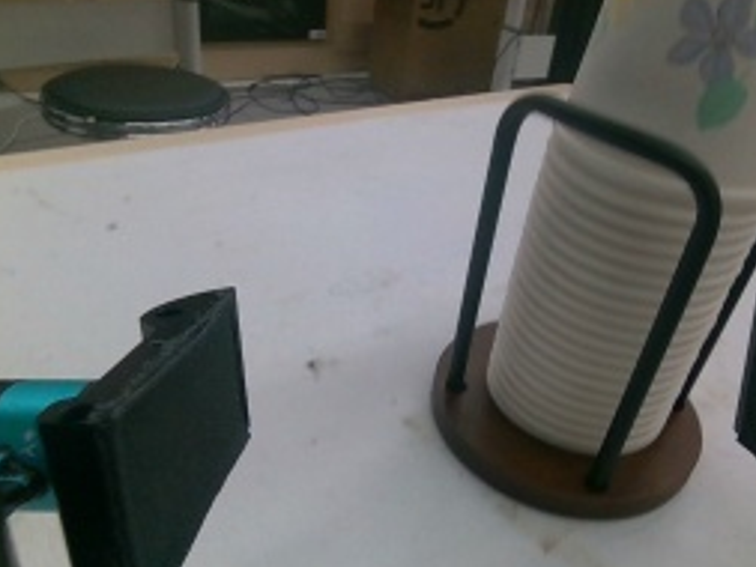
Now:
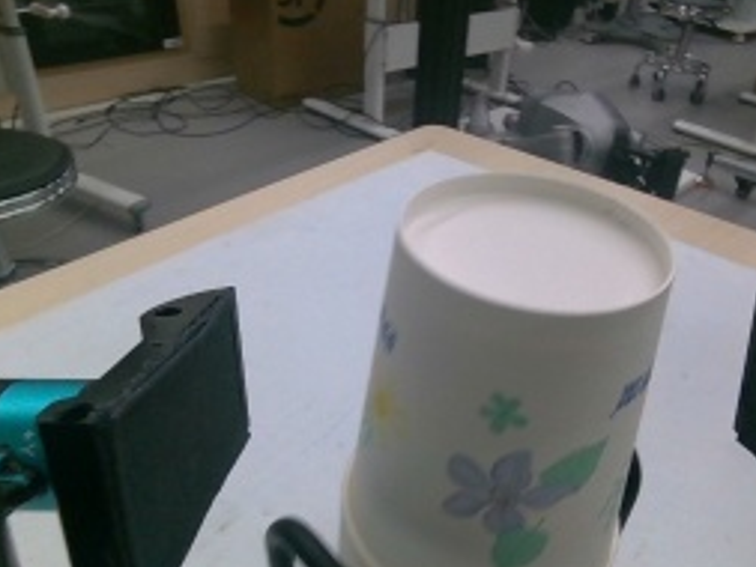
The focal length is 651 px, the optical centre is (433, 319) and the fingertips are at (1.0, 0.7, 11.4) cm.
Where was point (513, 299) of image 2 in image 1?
out of view
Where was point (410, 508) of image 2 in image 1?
[635, 75]
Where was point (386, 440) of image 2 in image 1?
[625, 16]
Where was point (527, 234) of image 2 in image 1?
out of view
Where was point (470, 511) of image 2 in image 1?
[691, 57]
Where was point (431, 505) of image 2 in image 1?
[657, 60]
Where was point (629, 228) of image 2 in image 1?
out of view
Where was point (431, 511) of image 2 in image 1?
[655, 68]
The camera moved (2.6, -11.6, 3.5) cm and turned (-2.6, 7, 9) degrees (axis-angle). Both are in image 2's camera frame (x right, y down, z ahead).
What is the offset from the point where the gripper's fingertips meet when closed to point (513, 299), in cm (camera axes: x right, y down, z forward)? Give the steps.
Same point in image 1: out of view, so can't triangulate
Depth by eye ≈ 11.3 cm
Right of the camera = (x − centre x) × depth ÷ focal length = (513 − 433) × 11.3 ÷ 651 = 1.4 cm
Down from the camera = (y − centre y) × depth ÷ focal length = (299 − 319) × 11.3 ÷ 651 = -0.3 cm
Offset = (right, down, depth) − fingertips = (1.4, -0.3, 11.3) − (1.0, 0.7, 11.4) = (0.4, -1.0, -0.1) cm
Between the fingers? maybe
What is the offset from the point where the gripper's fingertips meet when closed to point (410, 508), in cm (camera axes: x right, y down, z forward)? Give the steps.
Same point in image 1: (635, 75)
Lens distortion: small
Without the rotation = (635, 75) rotated by (2.6, -7, -9) degrees = (512, 25)
Parallax in y = 25 − 508 = -483 px
Pixels from centre = 25 − 319 = -294 px
Depth = (focal length × move down − pixels from centre × move ahead) ÷ parallax = (651 × (-11.6) − (-294) × 3.5) ÷ (-483) = (-7551.6 − (-1029)) ÷ (-483) = -6522.6 ÷ (-483) = 13.5 cm
Right of the camera = (x − centre x) × depth ÷ focal length = (410 − 433) × 13.5 ÷ 651 = -0.5 cm
Down from the camera = (y − centre y) × depth ÷ focal length = (508 − 319) × 13.5 ÷ 651 = 3.9 cm
Offset = (right, down, depth) − fingertips = (-0.5, 3.9, 13.5) − (1.0, 0.7, 11.4) = (-1.5, 3.2, 2.1) cm
Between the fingers? no
